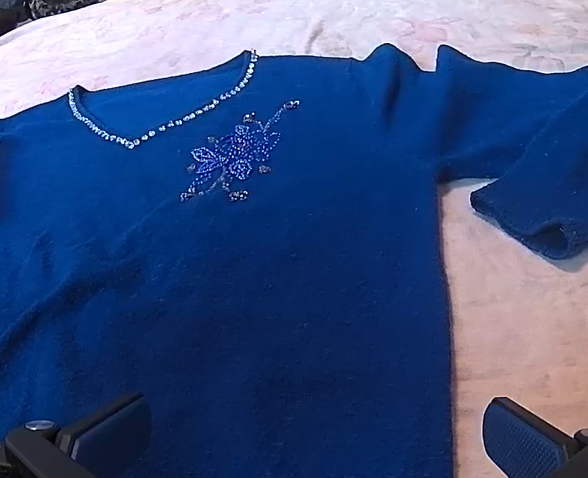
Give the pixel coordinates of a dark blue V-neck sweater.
column 205, row 284
